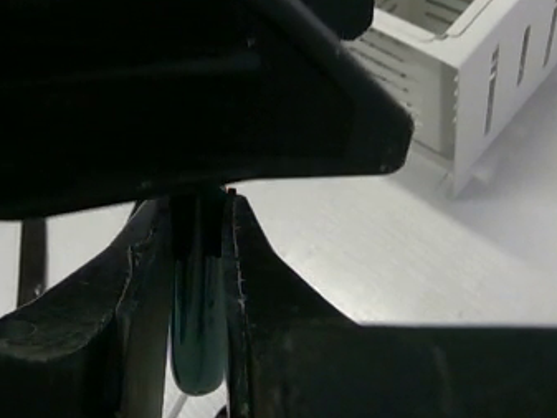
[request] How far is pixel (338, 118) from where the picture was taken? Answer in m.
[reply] 0.110 m
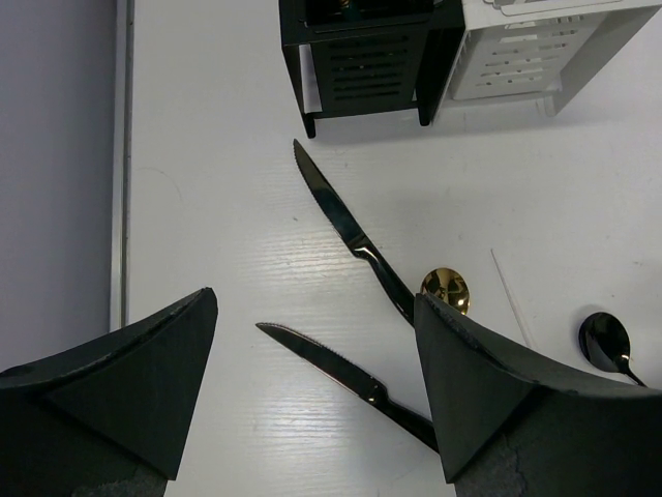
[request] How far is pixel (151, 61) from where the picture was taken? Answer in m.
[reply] 0.387 m
